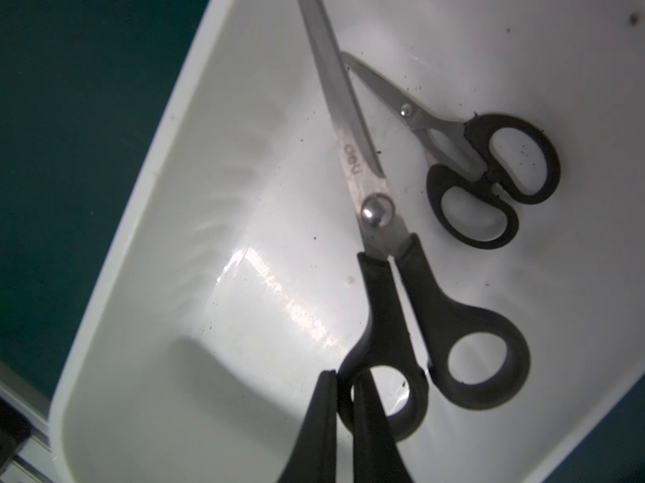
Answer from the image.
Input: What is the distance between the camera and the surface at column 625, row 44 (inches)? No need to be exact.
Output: I'd say 5 inches.
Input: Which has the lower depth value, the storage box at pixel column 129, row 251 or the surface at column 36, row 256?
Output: Closer: the storage box at pixel column 129, row 251
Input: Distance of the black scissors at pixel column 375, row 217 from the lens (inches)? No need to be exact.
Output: Roughly 3 inches.
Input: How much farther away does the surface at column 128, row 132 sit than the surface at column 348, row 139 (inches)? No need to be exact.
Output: Roughly 3 inches.
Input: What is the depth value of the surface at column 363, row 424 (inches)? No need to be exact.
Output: Maybe 3 inches.
